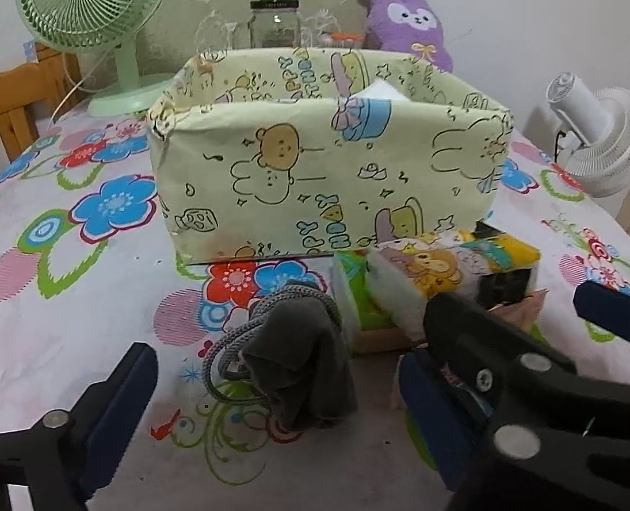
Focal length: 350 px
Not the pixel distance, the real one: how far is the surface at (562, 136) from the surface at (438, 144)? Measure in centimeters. 67.6 centimeters.
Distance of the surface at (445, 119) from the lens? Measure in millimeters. 159 millimeters.
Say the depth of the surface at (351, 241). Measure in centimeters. 20.6 centimeters.
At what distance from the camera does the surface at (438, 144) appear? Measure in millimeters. 170 millimeters.
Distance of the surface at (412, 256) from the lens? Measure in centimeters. 14.2 centimeters.
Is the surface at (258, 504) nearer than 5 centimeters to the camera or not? No.
